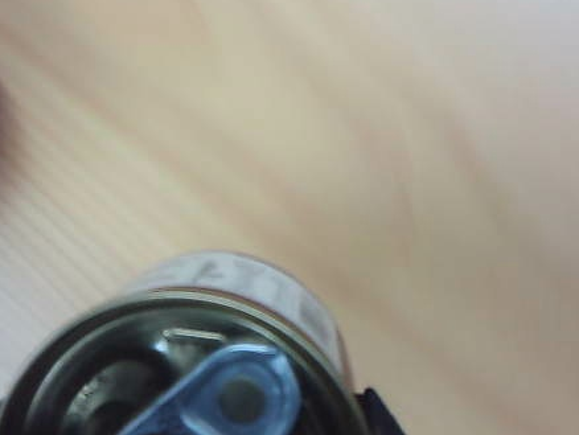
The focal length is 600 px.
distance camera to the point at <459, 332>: 172 mm
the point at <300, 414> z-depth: 85 mm
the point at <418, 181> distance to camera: 168 mm
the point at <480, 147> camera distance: 166 mm
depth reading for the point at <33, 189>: 170 mm
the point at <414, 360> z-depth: 173 mm
